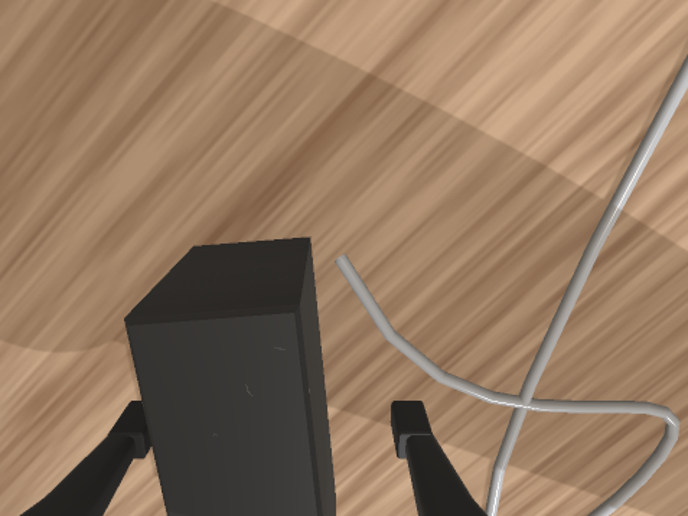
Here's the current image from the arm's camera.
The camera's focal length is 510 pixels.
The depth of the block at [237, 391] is 12.3 centimeters.
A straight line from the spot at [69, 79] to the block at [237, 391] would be 11.6 centimeters long.
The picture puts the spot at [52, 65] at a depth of 16.1 centimeters.
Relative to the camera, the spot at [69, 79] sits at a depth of 16.3 centimeters.
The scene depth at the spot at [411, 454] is 13.0 centimeters.
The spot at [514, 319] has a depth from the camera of 19.1 centimeters.
